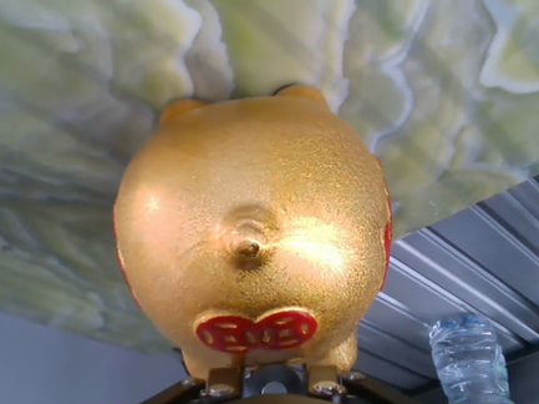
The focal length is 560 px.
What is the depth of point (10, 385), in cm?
57.5
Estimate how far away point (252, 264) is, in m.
0.213
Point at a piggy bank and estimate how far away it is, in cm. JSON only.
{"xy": [253, 205], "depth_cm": 21.2}
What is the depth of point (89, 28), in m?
0.253
